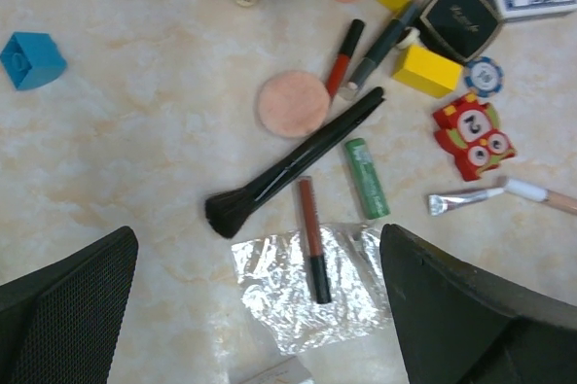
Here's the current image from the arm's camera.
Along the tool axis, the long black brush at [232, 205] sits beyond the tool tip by 0.117 meters.
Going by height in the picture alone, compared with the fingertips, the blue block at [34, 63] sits higher.
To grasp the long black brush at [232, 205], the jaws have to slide left.
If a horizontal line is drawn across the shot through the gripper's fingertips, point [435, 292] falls below it.
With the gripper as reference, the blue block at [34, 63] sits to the left.
